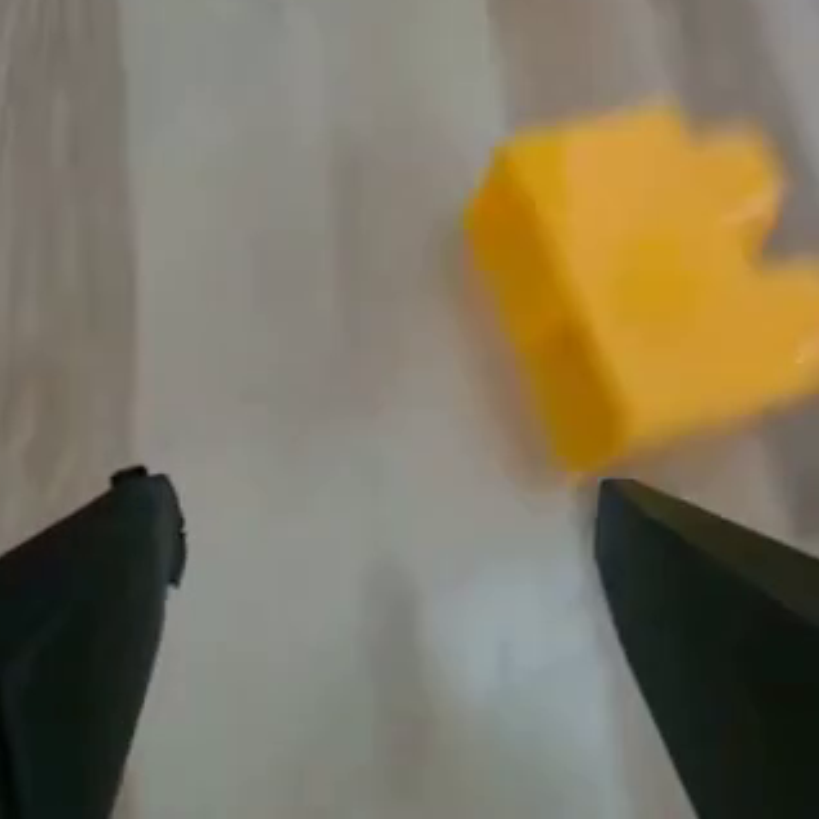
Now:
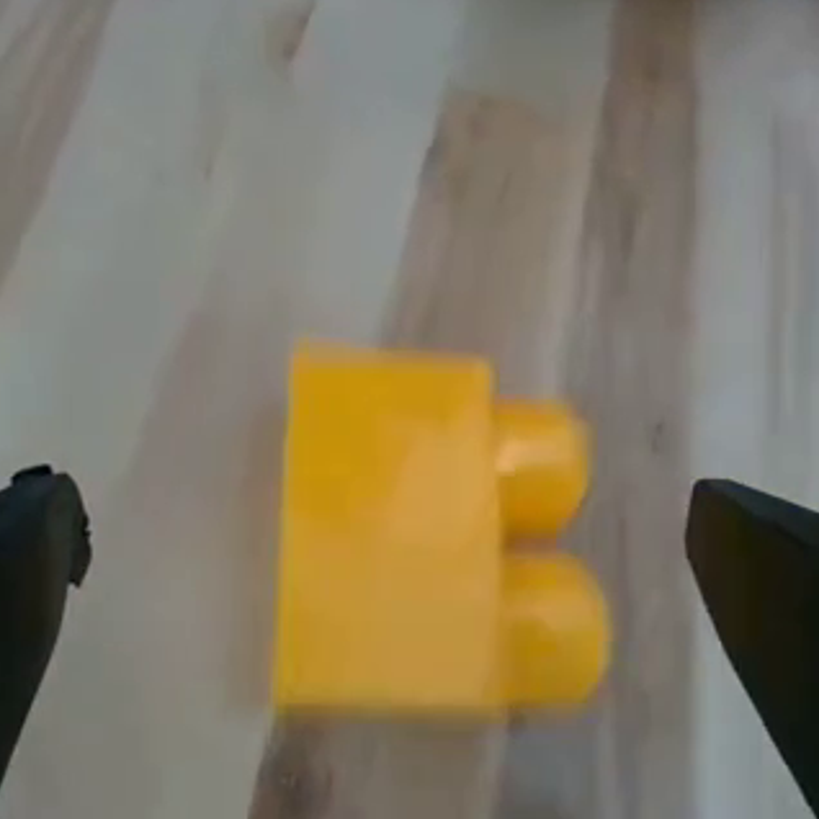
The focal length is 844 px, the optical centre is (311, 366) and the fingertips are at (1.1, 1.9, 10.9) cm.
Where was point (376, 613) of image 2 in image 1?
[685, 345]
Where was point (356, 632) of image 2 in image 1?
[675, 365]
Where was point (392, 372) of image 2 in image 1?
[611, 135]
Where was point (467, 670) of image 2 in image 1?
[776, 367]
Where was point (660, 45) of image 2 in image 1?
out of view
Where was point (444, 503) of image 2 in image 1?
[698, 235]
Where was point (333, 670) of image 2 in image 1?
[671, 404]
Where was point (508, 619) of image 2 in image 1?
[785, 315]
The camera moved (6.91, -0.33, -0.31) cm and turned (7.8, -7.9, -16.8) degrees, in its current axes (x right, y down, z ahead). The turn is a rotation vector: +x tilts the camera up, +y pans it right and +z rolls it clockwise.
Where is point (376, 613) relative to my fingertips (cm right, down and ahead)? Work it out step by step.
In image 1: (685, 345)
Lens distortion: small
With the camera's turn undone = (685, 345) rotated by (-7.8, 7.9, 16.8) degrees = (811, 599)
Shift in x = 811 − 376 = 435 px
Pixels from centre = 811 − 311 = 500 px
Depth = (focal length × move right − pixels from centre × move ahead) / shift = (844 × 6.91 − 500 × (-0.31)) / 435 = (5832.04 − (-155)) / 435 = 5987.04 / 435 = 13.8 cm
Right of the camera = (x − centre x) × depth / focal length = (376 − 311) × 13.8 / 844 = 1.1 cm
Down from the camera = (y − centre y) × depth / focal length = (613 − 366) × 13.8 / 844 = 4.0 cm
From the fingertips = (right, down, depth) − fingertips = (1.1, 4.0, 13.8) − (1.1, 1.9, 10.9) = (0.0, 2.1, 2.9) cm
If I closed now, would that point be between the fingertips? no
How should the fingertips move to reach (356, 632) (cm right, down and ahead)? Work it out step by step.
In image 1: (675, 365)
Lens distortion: small
With the camera's turn undone = (675, 365) rotated by (-7.8, 7.9, 16.8) degrees = (795, 617)
Shift in x = 795 − 356 = 439 px
Pixels from centre = 795 − 311 = 484 px
Depth = (focal length × move right − pixels from centre × move ahead) / shift = (844 × 6.91 − 484 × (-0.31)) / 439 = (5832.04 − (-150.04)) / 439 = 5982.08 / 439 = 13.6 cm
Right of the camera = (x − centre x) × depth / focal length = (356 − 311) × 13.6 / 844 = 0.7 cm
Down from the camera = (y − centre y) × depth / focal length = (632 − 366) × 13.6 / 844 = 4.3 cm
From the fingertips = (right, down, depth) − fingertips = (0.7, 4.3, 13.6) − (1.1, 1.9, 10.9) = (-0.4, 2.4, 2.7) cm
If I closed now, would that point be between the fingertips? no
